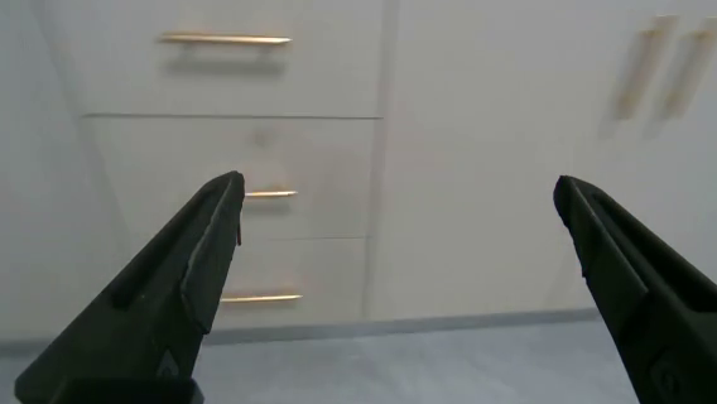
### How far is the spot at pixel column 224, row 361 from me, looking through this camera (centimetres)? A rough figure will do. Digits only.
86

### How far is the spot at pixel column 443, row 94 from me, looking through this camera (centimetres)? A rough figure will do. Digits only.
60

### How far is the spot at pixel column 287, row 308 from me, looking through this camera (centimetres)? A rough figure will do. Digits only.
83

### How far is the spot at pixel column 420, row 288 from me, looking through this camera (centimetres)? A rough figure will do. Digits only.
85

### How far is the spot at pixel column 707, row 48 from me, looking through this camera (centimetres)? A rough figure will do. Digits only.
59

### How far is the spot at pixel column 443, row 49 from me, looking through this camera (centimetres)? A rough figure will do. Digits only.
56

